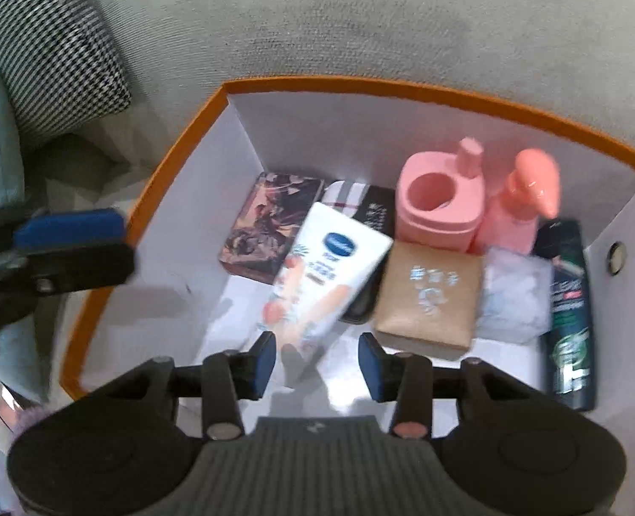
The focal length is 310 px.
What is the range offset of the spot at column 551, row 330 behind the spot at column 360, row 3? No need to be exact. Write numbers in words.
three centimetres

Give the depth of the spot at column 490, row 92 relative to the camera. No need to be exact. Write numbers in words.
fourteen centimetres

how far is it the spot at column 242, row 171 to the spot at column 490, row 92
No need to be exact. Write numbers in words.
seventeen centimetres

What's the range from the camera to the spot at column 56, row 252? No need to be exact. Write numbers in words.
nine centimetres

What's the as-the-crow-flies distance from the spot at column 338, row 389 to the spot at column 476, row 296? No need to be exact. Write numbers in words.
ten centimetres

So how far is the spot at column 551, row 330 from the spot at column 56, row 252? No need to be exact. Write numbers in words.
twenty-five centimetres

